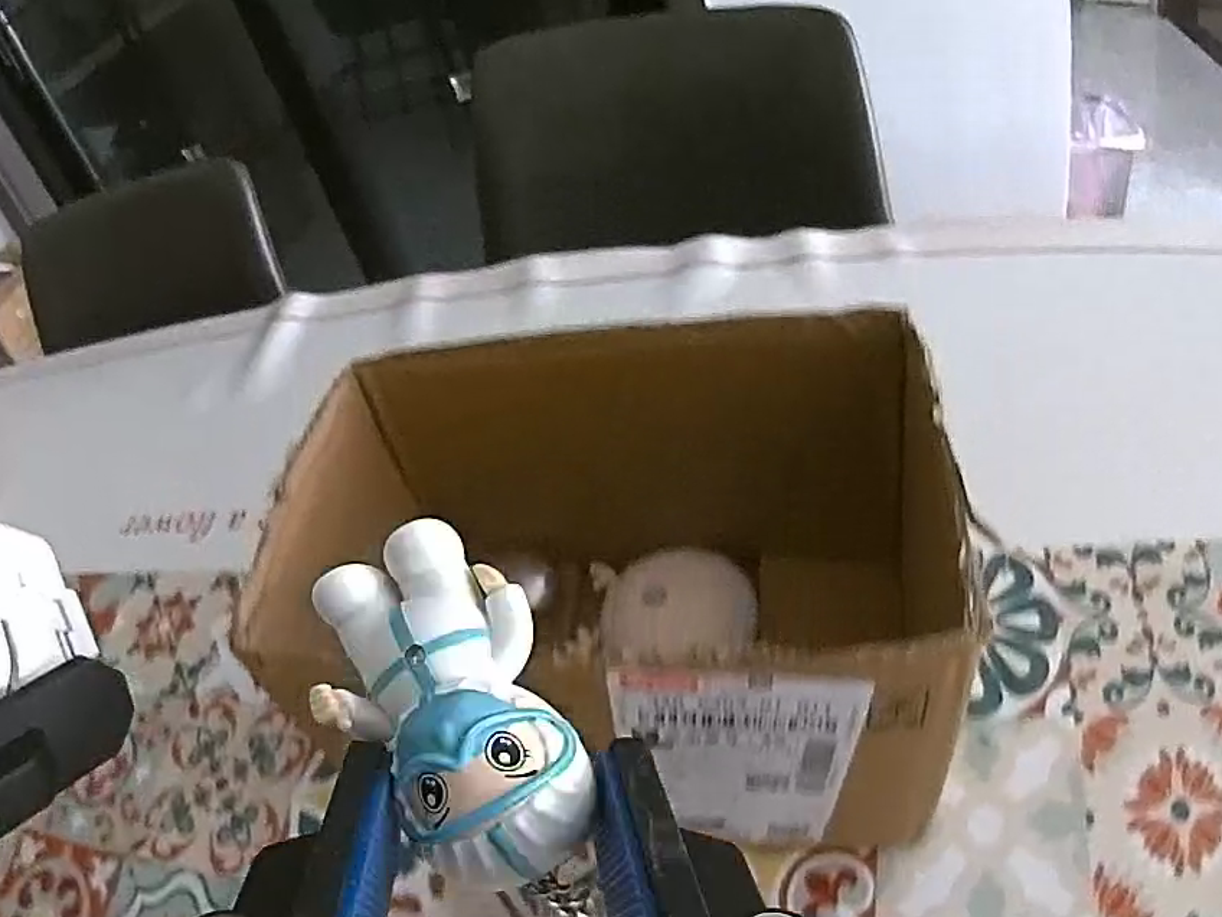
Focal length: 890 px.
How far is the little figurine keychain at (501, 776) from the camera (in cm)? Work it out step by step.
Actual size ≈ 2.6 cm
Opposite edges: (411, 845), (571, 725)
Apparent size = √((571 − 411)² + (845 − 725)²) = 200 px
Distance from the camera = focal length × actual size ÷ apparent size = 890 × 2.6 ÷ 200 = 11.6 cm
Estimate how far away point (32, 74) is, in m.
1.597
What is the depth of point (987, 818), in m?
0.312
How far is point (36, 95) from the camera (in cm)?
163.8
